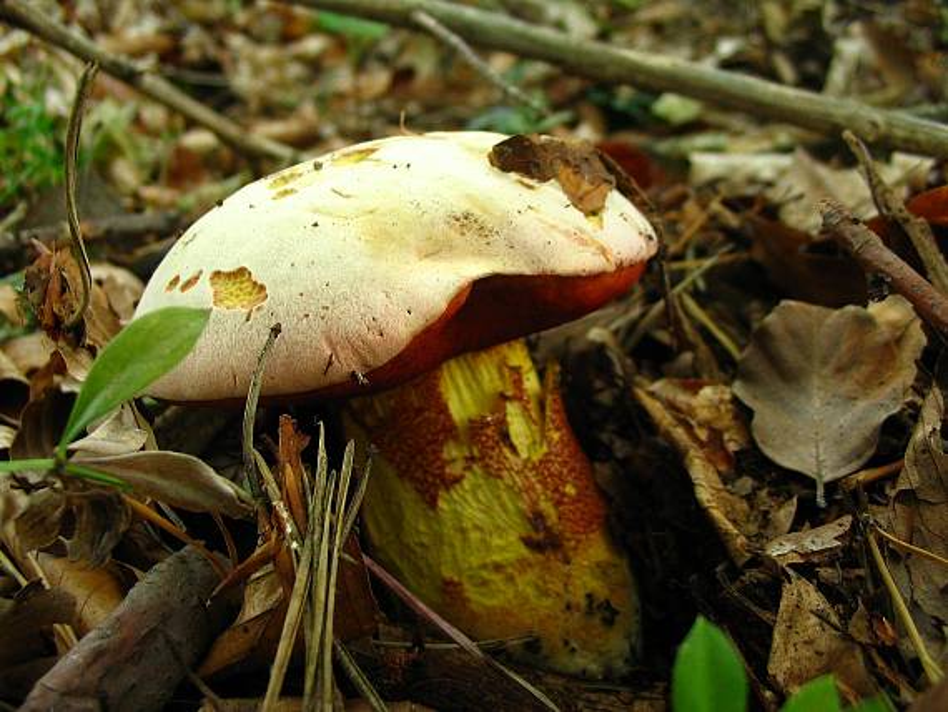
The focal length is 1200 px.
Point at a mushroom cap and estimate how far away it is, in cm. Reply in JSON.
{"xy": [386, 267], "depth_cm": 25.6}
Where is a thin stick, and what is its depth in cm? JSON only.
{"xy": [74, 188], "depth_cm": 25.4}
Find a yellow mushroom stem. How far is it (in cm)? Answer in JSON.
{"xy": [498, 513], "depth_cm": 30.3}
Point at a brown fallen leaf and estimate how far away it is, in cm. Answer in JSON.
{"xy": [827, 381], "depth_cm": 31.6}
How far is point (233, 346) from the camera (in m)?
0.256
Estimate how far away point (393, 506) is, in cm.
30.8
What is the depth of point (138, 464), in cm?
22.5
